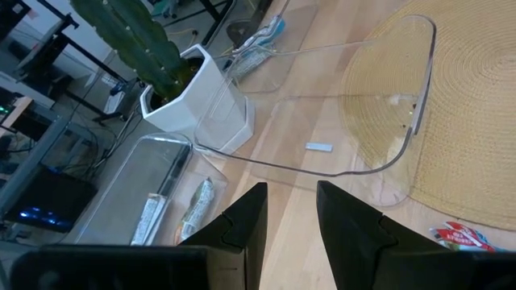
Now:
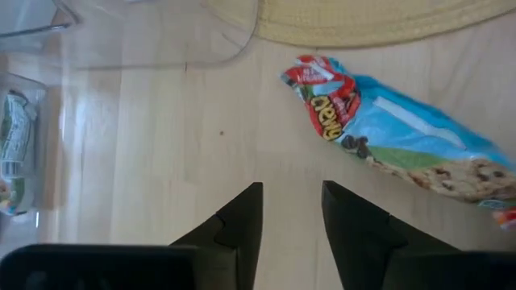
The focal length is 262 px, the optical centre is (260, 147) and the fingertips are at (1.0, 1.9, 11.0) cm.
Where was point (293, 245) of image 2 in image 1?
out of view
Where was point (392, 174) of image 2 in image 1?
out of view
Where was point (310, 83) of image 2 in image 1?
[457, 242]
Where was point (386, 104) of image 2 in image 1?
out of view
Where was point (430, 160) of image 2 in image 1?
out of view
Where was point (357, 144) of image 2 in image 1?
out of view
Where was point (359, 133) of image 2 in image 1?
out of view
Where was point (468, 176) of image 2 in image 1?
out of view
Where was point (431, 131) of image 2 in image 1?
out of view
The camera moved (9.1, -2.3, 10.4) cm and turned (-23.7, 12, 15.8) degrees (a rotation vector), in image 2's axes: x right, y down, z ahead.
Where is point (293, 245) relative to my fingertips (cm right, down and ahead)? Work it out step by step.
Same point in image 1: out of view, so can't triangulate
Estimated depth ~ 16.5 cm
Right of the camera = (x - centre x) * depth / focal length = (293 - 260) * 16.5 / 262 = 2.1 cm
Down from the camera = (y - centre y) * depth / focal length = (245 - 147) * 16.5 / 262 = 6.2 cm
Offset = (right, down, depth) - fingertips = (2.1, 6.2, 16.5) - (1.0, 1.9, 11.0) = (1.1, 4.3, 5.5) cm
Would the fingertips close on that exact spot? no
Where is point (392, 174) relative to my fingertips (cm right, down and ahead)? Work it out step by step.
Same point in image 1: out of view, so can't triangulate
Estimated depth ~ 14.4 cm
Right of the camera = (x - centre x) * depth / focal length = (392 - 260) * 14.4 / 262 = 7.3 cm
Down from the camera = (y - centre y) * depth / focal length = (174 - 147) * 14.4 / 262 = 1.5 cm
Offset = (right, down, depth) - fingertips = (7.3, 1.5, 14.4) - (1.0, 1.9, 11.0) = (6.3, -0.4, 3.4) cm
Would the fingertips close on that exact spot? no
